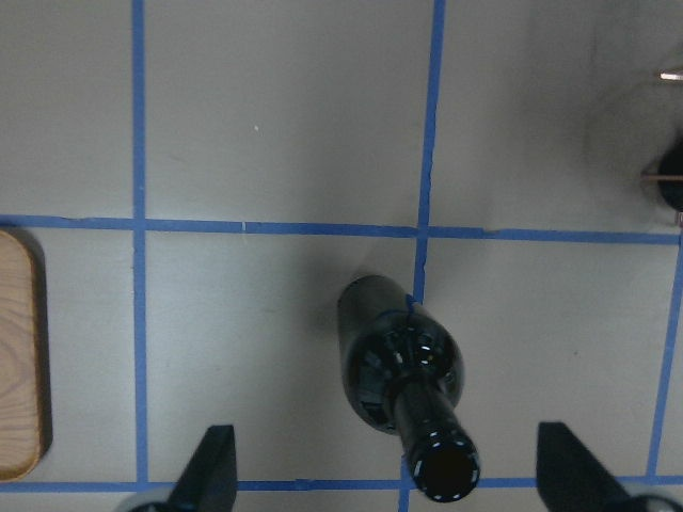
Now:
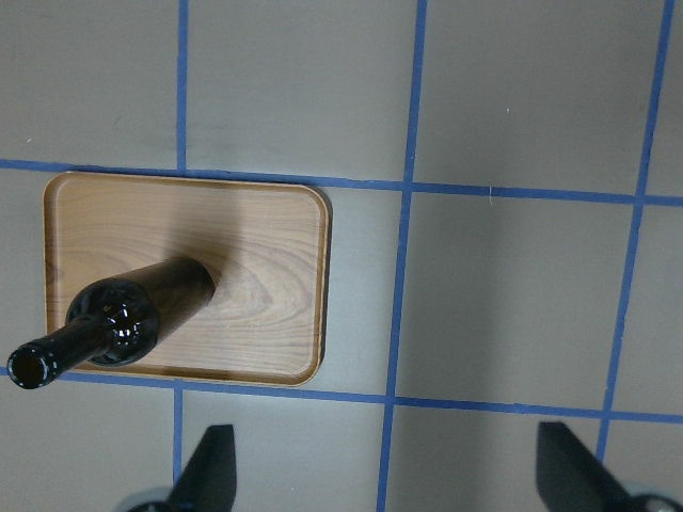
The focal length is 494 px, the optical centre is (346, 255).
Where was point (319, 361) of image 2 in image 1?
[42, 446]
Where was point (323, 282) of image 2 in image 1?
[41, 347]
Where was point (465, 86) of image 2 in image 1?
[201, 99]
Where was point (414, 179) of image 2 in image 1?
[147, 215]
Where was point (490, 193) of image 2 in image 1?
[243, 230]
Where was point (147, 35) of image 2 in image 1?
out of view
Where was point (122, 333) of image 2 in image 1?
out of view
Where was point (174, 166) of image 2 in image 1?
out of view
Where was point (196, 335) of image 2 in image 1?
out of view
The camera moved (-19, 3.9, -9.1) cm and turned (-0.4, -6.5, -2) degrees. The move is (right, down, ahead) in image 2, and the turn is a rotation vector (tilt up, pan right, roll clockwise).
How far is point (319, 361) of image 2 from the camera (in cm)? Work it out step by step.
Match in image 1: (42, 446)
Lens distortion: small
With the camera's turn undone = (42, 446) rotated by (0.4, 6.5, 2) degrees = (109, 422)
Disparity in x = 109 - 319 = -210 px
Pixels from centre = 109 - 346 = -237 px
Depth = (focal length × move right - pixels from centre × move ahead) / disparity = (494 × (-19) - (-237) × (-9.1)) / (-210) = (-9386 - 2156.7) / (-210) = -11542.7 / (-210) = 55.0 cm
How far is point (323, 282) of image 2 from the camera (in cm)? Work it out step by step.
Match in image 1: (41, 347)
Lens distortion: small
With the camera's turn undone = (41, 347) rotated by (0.4, 6.5, 2) degrees = (111, 329)
Disparity in x = 111 - 323 = -212 px
Pixels from centre = 111 - 346 = -235 px
Depth = (focal length × move right - pixels from centre × move ahead) / disparity = (494 × (-19) - (-235) × (-9.1)) / (-212) = (-9386 - 2138.5) / (-212) = -11524.5 / (-212) = 54.4 cm
